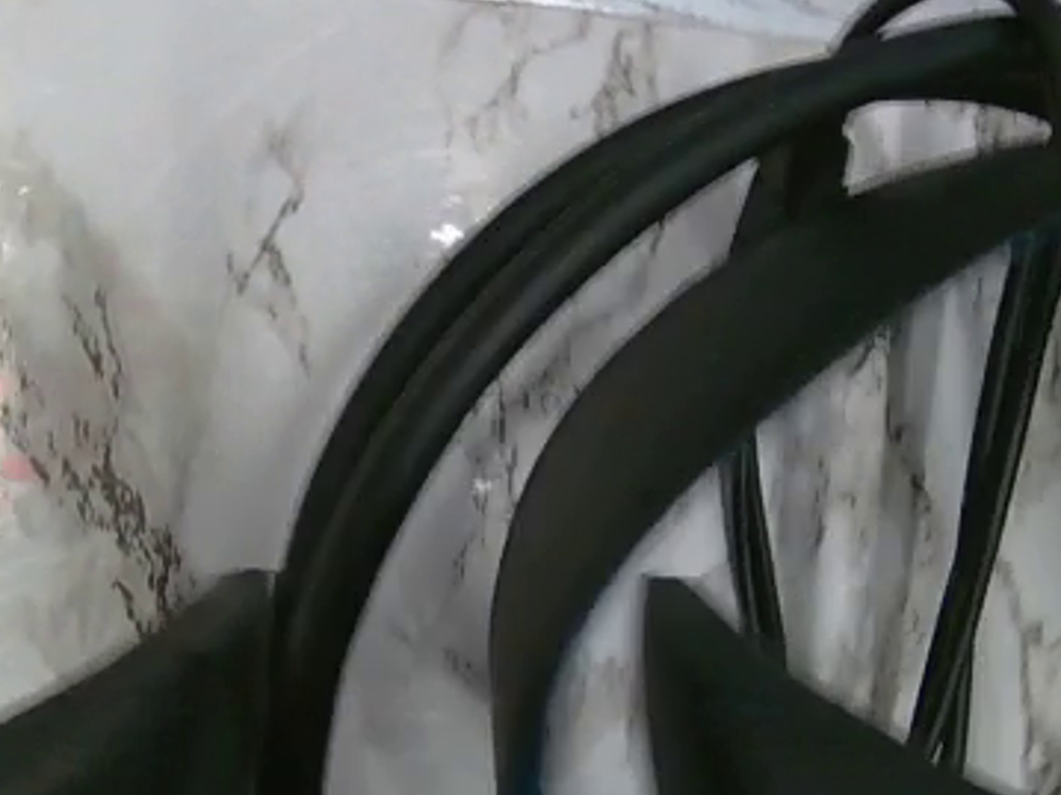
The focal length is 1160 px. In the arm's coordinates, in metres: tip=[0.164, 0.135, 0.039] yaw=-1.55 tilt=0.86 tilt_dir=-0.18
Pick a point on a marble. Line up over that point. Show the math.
Marble: pixel (42, 237)
Spot straight below the gripper: (421, 572)
Error right in the picture ≈ -0.054 m
Error up in the picture ≈ 0.049 m
Picture right, in the arm's axes = (cos(yaw), sin(yaw)) = (cos(-1.55), sin(-1.55)) = (0.021, -1.000)
Picture up, in the arm's axes = (-sin(yaw), cos(yaw)) = (1.000, 0.021)
Move = error right · picture right + error up · picture up = -0.054 · (0.021, -1.000) + 0.049 · (1.000, 0.021) = (0.048, 0.055) m
Target = tip + move = (0.164, 0.135) + (0.048, 0.055) = (0.212, 0.190) m
Distance to move = √(0.048² + 0.055²) = 0.073 m
Lined up to begin with (within 0.02 m)? 0.073 ≥ 0.02, so no
